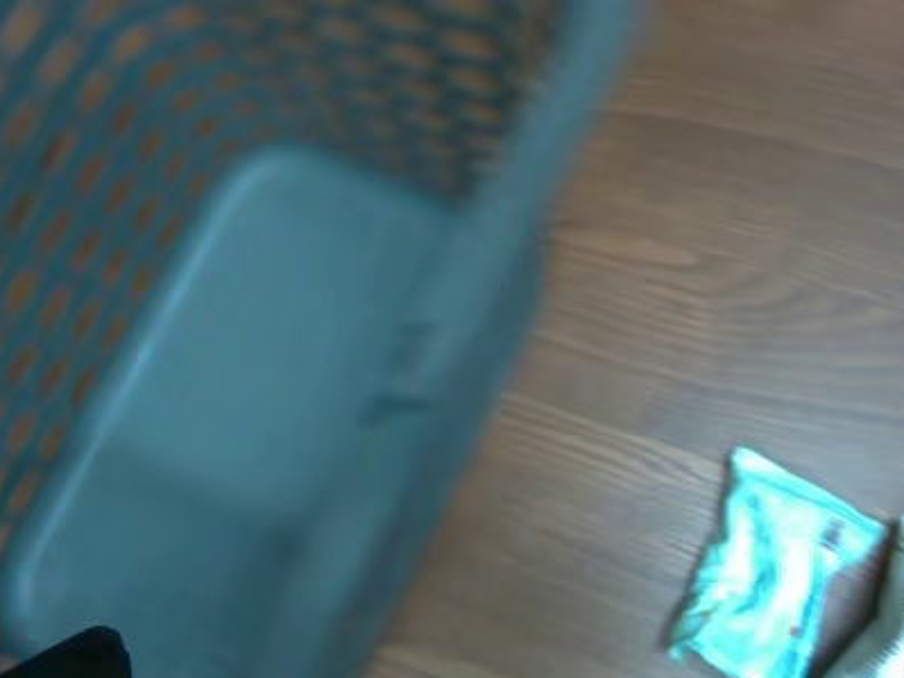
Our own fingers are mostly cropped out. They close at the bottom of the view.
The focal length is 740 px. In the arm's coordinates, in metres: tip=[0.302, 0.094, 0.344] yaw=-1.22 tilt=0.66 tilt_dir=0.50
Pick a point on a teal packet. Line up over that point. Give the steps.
Teal packet: at (796, 534)
Spot straight below the gripper: (566, 585)
Gap right in the image: about 0.126 m
Gap up in the image: about 0.030 m
Image right, in the arm's axes = (cos(yaw), sin(yaw)) = (cos(-1.22), sin(-1.22)) = (0.344, -0.939)
Image up, in the arm's axes = (-sin(yaw), cos(yaw)) = (0.939, 0.344)
Move = gap right * image right + gap up * image up = 0.126 * (0.344, -0.939) + 0.030 * (0.939, 0.344) = (0.072, -0.108) m
Goal = tip + move = (0.302, 0.094) + (0.072, -0.108) = (0.374, -0.014) m
Distance to move = sqrt(0.072^2 + (-0.108)^2) = 0.130 m
Lined up before the move (within 0.02 m)? 0.130 >= 0.02, so no
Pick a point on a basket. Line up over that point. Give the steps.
Basket: at (161, 218)
Spot straight below the gripper: (566, 585)
Gap right in the image: about -0.247 m
Gap up in the image: about 0.218 m
Image right, in the arm's axes = (cos(yaw), sin(yaw)) = (cos(-1.22), sin(-1.22)) = (0.344, -0.939)
Image up, in the arm's axes = (-sin(yaw), cos(yaw)) = (0.939, 0.344)
Move = gap right * image right + gap up * image up = -0.247 * (0.344, -0.939) + 0.218 * (0.939, 0.344) = (0.120, 0.307) m
Goal = tip + move = (0.302, 0.094) + (0.120, 0.307) = (0.422, 0.401) m
Distance to move = sqrt(0.120^2 + 0.307^2) = 0.330 m
Lined up before the move (within 0.02 m)? 0.330 >= 0.02, so no
